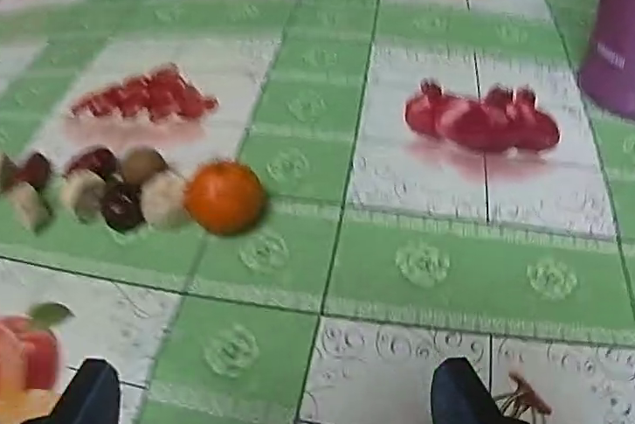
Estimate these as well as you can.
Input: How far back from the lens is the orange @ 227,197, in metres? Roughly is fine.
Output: 0.22 m
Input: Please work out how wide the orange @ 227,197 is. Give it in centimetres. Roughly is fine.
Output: 3 cm
